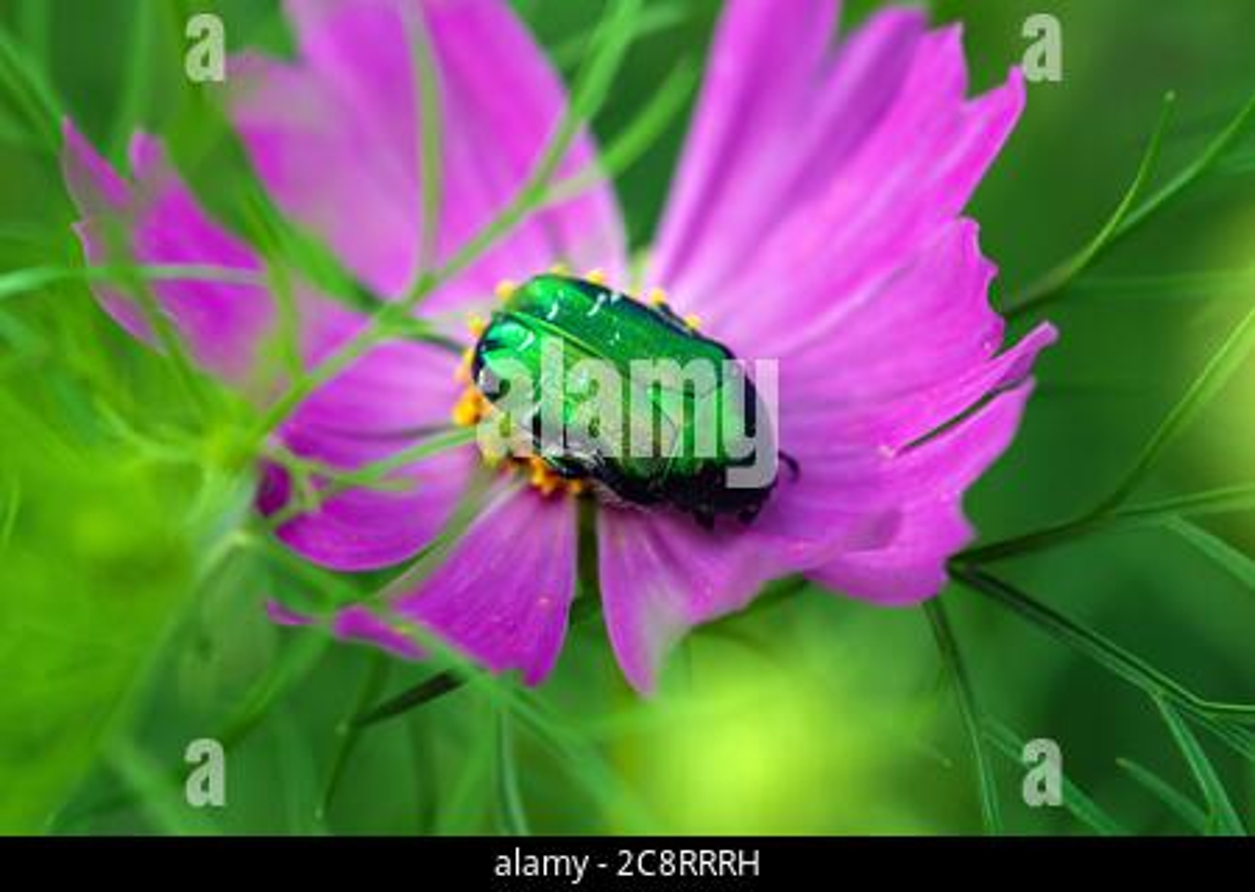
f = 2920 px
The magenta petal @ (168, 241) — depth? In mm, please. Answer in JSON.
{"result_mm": 157}
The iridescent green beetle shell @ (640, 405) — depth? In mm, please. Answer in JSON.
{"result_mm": 153}
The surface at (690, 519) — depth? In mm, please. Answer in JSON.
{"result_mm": 160}
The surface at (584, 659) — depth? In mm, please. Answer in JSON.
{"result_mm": 189}
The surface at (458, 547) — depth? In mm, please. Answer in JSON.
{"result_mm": 156}
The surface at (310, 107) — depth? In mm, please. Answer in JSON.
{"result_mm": 173}
